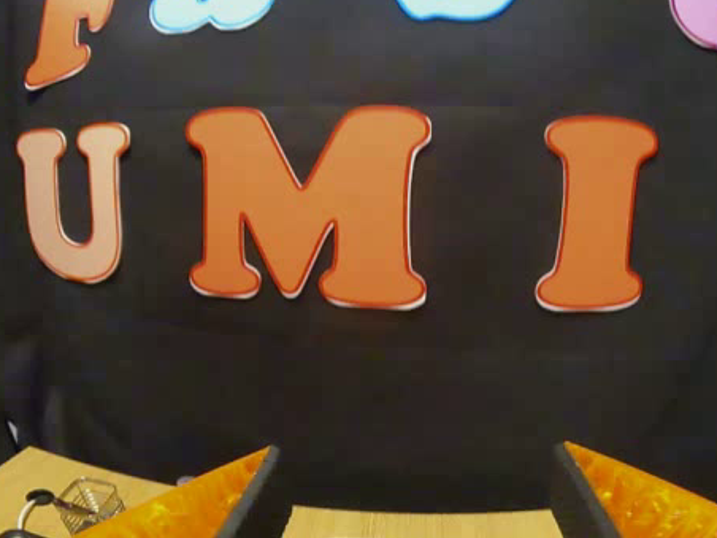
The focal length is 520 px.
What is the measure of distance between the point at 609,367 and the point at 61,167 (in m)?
0.993

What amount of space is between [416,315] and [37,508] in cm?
74.0

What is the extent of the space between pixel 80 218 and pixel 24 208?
186mm

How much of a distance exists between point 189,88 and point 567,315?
671 mm

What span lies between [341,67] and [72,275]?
2.162 ft

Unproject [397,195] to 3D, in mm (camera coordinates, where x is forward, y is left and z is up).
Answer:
(677, -50, 110)

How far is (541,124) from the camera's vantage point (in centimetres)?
61.9

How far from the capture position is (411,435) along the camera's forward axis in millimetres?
768

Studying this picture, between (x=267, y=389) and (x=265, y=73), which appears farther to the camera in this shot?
(x=267, y=389)

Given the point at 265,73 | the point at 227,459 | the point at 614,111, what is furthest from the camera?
the point at 227,459

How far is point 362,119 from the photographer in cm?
66.2

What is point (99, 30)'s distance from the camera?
745 mm

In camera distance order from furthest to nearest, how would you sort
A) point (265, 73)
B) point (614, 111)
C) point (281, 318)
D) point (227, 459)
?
1. point (227, 459)
2. point (281, 318)
3. point (265, 73)
4. point (614, 111)

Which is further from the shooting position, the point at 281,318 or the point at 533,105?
the point at 281,318

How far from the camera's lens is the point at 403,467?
78.8 cm

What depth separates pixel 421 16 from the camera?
2.036 feet

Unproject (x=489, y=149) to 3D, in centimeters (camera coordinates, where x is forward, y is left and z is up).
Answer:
(64.0, -16.7, 17.6)

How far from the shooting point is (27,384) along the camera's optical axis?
1.057m

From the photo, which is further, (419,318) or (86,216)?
(86,216)

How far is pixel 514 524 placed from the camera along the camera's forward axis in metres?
0.662

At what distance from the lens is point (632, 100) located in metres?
0.591

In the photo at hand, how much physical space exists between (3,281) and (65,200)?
338mm

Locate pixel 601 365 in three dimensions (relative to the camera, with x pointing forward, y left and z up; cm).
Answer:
(67.9, -34.5, -16.5)
